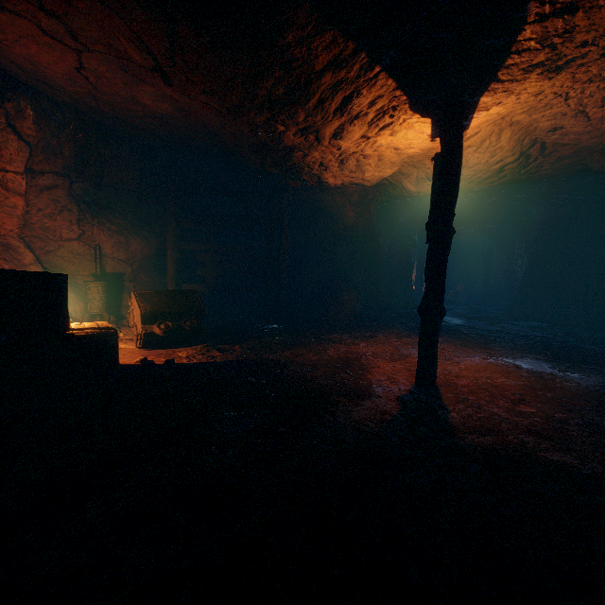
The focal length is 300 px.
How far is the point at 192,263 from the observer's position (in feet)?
37.4

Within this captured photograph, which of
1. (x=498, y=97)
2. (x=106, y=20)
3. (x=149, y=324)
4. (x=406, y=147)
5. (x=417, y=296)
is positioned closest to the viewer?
(x=106, y=20)

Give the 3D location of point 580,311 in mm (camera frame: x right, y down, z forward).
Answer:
(11727, 378, 12742)

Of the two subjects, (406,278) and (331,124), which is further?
(406,278)

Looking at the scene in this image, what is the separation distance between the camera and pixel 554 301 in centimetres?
1302

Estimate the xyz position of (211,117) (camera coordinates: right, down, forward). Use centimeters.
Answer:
(-163, -329, 539)

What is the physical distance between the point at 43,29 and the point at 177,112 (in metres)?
2.25

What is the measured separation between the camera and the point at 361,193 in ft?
34.4

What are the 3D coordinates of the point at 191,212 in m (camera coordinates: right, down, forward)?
(-3.83, -3.11, 10.44)

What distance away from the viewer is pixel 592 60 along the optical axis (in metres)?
4.36

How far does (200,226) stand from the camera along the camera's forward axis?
31.7ft

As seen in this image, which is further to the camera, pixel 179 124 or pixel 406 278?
pixel 406 278

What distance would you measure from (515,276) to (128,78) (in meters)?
18.0

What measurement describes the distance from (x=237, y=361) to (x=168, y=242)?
5.23 metres

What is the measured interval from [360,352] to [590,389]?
4221 millimetres

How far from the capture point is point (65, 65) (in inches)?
195

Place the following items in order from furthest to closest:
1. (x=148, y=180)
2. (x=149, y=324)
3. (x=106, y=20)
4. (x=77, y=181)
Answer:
(x=148, y=180) → (x=77, y=181) → (x=149, y=324) → (x=106, y=20)

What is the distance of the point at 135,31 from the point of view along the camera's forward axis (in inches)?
140

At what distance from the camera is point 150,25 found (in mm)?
3420

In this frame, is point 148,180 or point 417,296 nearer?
point 148,180

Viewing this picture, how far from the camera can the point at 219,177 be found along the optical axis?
10086mm

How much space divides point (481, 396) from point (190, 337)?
613 cm

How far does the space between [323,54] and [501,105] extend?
3.40 m
